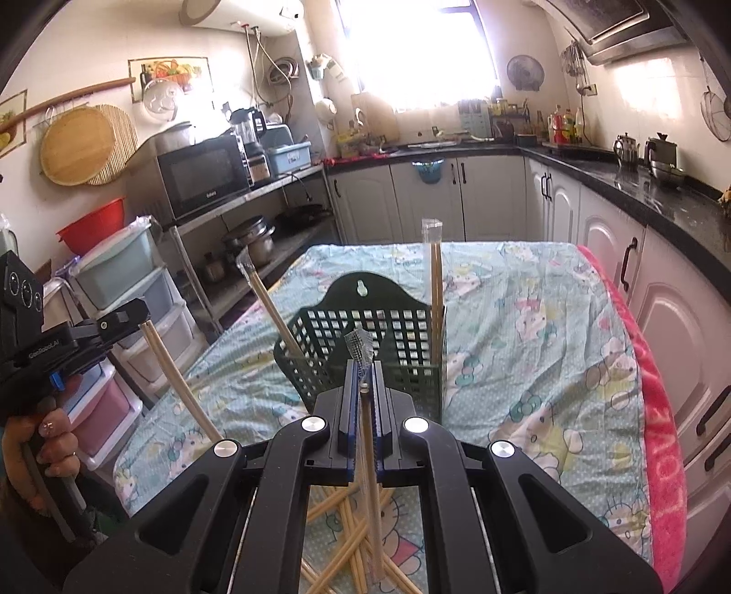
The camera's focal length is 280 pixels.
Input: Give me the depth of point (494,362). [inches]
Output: around 13.3 inches
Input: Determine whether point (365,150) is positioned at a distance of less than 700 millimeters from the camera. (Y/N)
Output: N
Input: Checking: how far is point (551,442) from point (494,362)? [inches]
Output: around 5.5 inches
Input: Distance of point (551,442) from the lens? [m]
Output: around 0.220 meters
